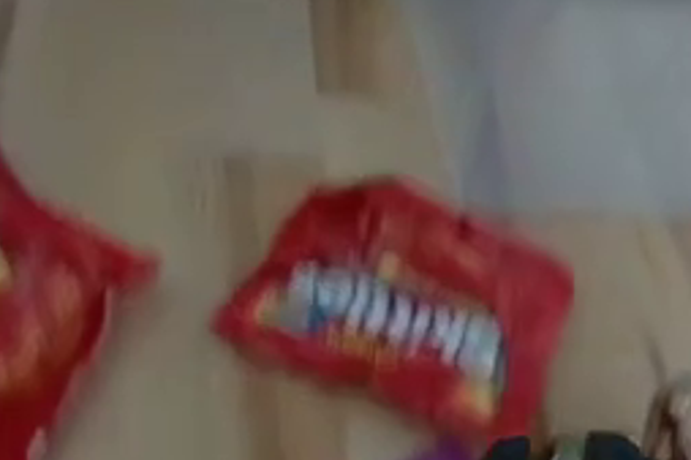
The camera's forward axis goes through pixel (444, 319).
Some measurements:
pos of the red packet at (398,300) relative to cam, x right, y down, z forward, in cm (-1.4, -0.5, 23.0)
